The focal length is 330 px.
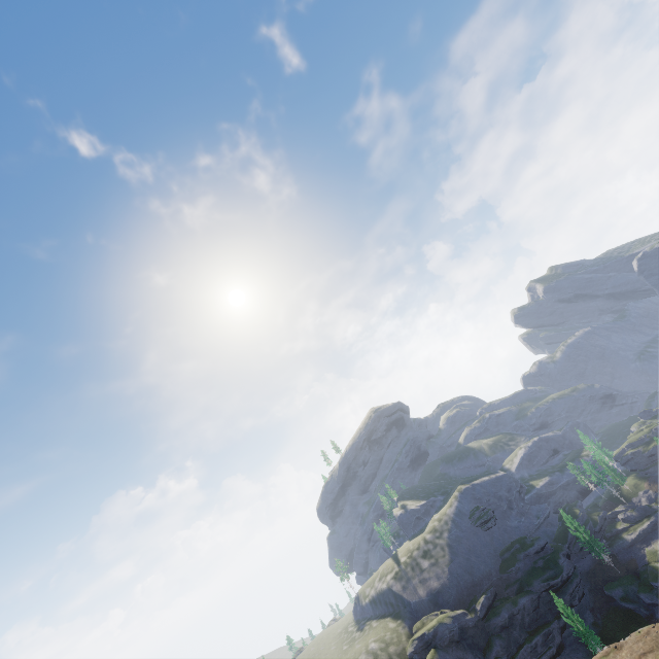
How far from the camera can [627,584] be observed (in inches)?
2830

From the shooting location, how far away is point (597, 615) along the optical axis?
7244cm

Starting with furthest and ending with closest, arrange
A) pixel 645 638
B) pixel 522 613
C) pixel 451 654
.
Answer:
pixel 522 613, pixel 451 654, pixel 645 638

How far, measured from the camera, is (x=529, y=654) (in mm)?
67438

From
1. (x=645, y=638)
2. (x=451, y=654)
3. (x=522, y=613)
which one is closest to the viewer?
(x=645, y=638)

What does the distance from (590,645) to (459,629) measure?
23.5 meters

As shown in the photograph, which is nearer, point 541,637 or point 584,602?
point 541,637

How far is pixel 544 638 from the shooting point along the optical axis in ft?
225

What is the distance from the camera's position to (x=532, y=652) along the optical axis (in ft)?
222

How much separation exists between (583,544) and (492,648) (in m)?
32.5

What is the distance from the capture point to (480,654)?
69.4 meters

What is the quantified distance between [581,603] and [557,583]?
9162 mm

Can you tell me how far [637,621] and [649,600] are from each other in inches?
196

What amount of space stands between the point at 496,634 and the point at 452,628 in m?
9.98

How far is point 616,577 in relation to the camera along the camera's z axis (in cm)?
7531

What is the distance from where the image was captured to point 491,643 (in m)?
70.2

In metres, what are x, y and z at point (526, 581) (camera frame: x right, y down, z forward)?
(46.68, 59.60, 78.00)

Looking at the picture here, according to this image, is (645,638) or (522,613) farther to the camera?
(522,613)

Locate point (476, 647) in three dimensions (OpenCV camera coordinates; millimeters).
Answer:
(31422, 68027, 70562)

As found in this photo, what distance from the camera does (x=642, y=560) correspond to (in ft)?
244

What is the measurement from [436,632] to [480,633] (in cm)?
1040

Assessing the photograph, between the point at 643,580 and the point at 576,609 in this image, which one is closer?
the point at 643,580

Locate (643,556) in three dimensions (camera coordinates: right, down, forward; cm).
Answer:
(7125, 5159, 7488)
